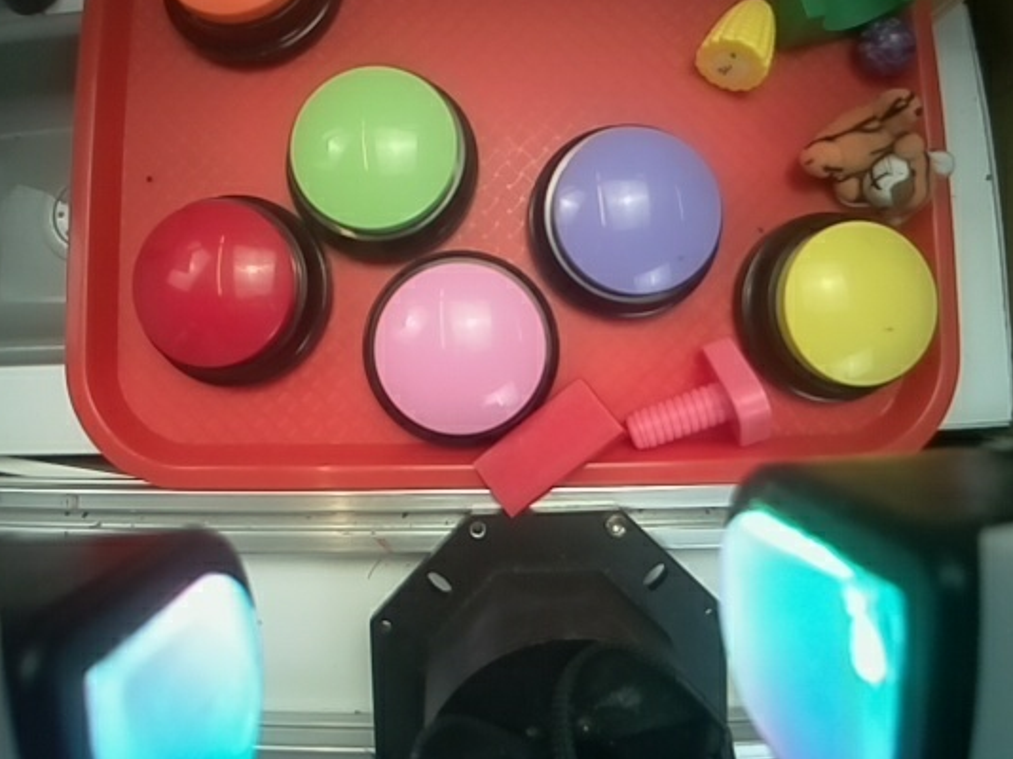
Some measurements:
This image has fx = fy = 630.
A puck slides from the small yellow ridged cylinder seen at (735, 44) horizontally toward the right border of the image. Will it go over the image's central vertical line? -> no
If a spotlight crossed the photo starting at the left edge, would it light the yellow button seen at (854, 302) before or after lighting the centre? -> after
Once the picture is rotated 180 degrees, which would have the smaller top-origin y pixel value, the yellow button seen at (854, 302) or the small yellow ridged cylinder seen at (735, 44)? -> the yellow button
